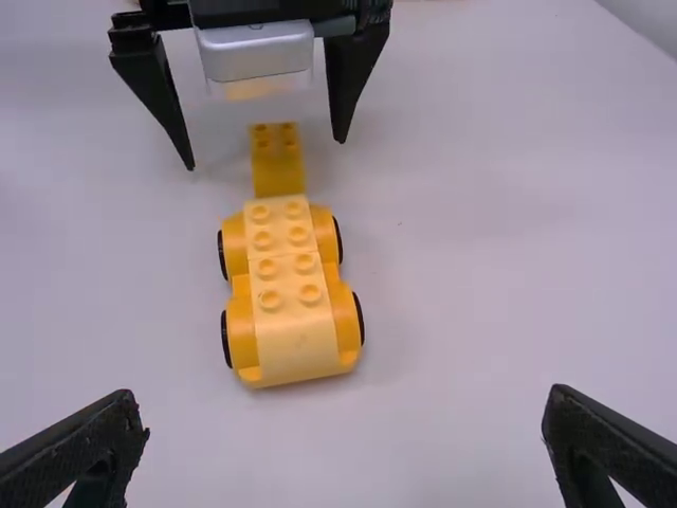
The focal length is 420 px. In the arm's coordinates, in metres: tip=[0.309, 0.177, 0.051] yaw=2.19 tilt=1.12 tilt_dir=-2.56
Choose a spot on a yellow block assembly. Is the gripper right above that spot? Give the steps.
Yellow block assembly: pixel (292, 325)
Spot straight below the gripper: (329, 485)
Gap right in the picture ≈ -0.016 m
Gap up in the picture ≈ 0.051 m
Picture right, in the arm's axes = (cos(yaw), sin(yaw)) = (cos(2.19), sin(2.19)) = (-0.580, 0.814)
Picture up, in the arm's axes = (-sin(yaw), cos(yaw)) = (-0.814, -0.580)
Move = gap right * picture right + gap up * picture up = -0.016 * (-0.580, 0.814) + 0.051 * (-0.814, -0.580) = (-0.032, -0.043) m
Target = tip + move = (0.309, 0.177) + (-0.032, -0.043) = (0.277, 0.134) m
Length of the move = sqrt((-0.032)^2 + (-0.043)^2) = 0.054 m
Lined up (within 0.02 m)? 0.054 >= 0.02, so no
